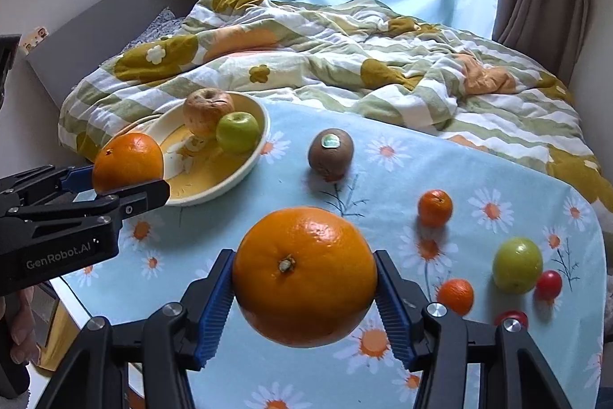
Suppose a depth sensor's output is colored so far things are bright and near things are dark. Which of the small orange fruit seen at x=305, y=275 or the kiwi shows up brighter?
1. the small orange fruit 2. the kiwi
=> 2. the kiwi
Splitting the picture with one vertical line so the small orange fruit seen at x=305, y=275 and the green apple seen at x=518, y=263 land on different sides, which side gets the small orange fruit seen at x=305, y=275: left or right?
1. right 2. left
=> 2. left
To slide the kiwi toward the green apple, which way do I push it, right or left, from the camera's view?
1. left 2. right
=> 2. right
